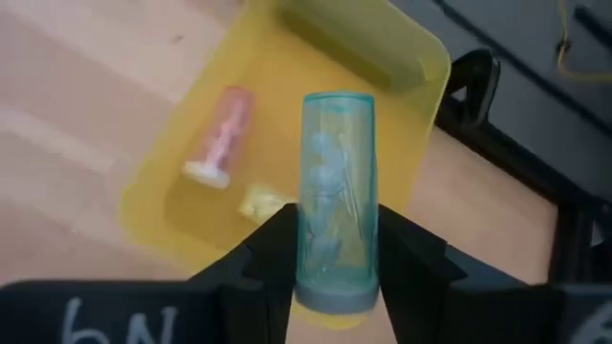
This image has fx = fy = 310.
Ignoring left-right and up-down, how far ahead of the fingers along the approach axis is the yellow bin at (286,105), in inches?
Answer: 5.2 inches or so.
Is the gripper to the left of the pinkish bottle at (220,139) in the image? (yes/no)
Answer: no
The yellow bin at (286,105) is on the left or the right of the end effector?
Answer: Left.
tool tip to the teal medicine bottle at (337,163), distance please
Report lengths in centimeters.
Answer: Looks like 2.9 centimeters.
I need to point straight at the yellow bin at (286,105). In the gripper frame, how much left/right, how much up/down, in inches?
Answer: You'd move 0.9 inches left and 0.9 inches up.
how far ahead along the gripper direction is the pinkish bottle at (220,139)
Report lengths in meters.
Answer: Around 0.086 meters to go.
